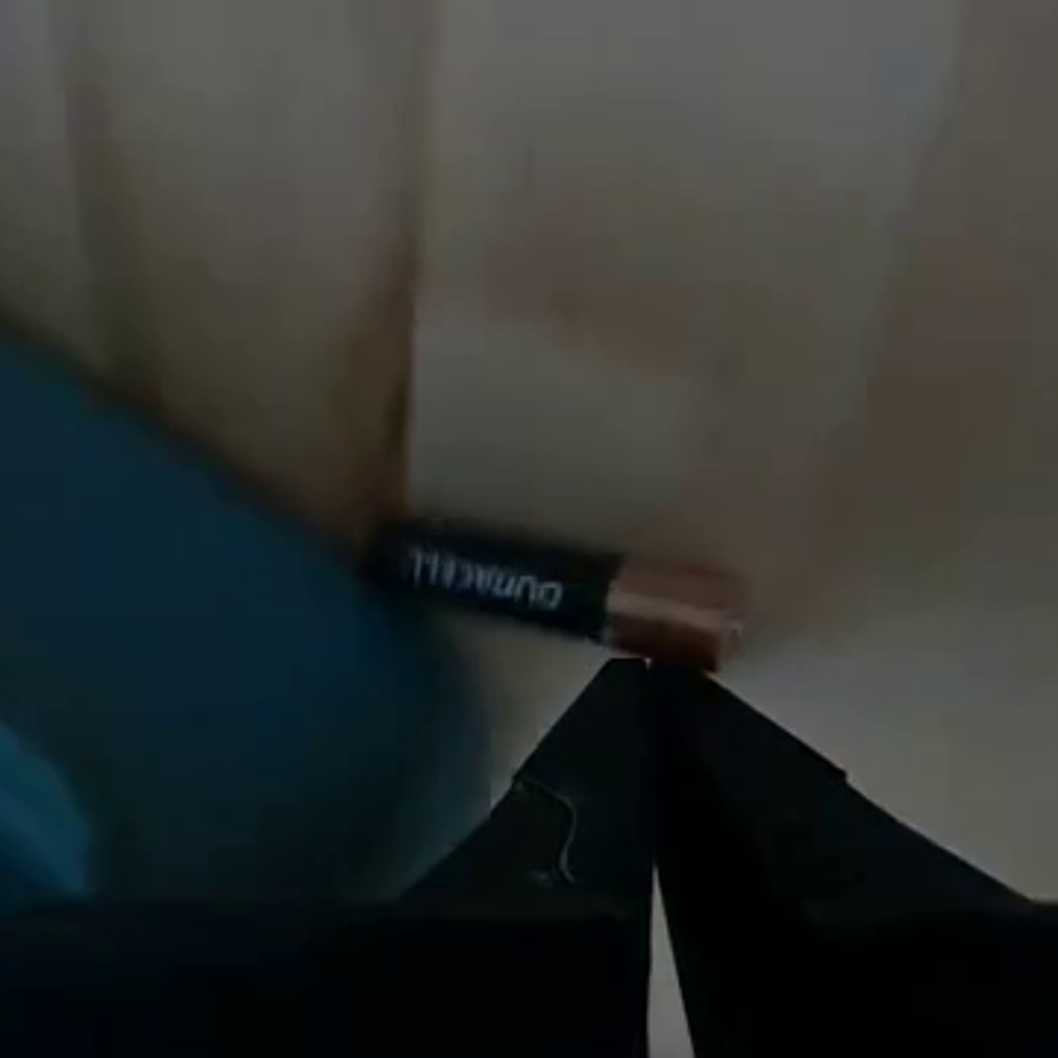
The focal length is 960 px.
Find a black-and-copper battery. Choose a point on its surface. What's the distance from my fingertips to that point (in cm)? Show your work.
Where the fingertips would meet: pixel (637, 698), depth ≈ 10.9 cm
Black-and-copper battery: pixel (650, 606), depth ≈ 10.3 cm
Ahead = object depth − fingertip depth = 10.3 − 10.9 = -0.6 cm
Right of the fingertips ≈ 0.1 cm
Down from the fingertips ≈ -1.1 cm
Straight-line distance = √(ahead² + right² + down²) = √((-0.6)² + 0.1² + (-1.1)²) = 1.3 cm
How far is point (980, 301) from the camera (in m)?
0.080
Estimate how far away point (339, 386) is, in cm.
11.2
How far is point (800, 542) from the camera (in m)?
0.098
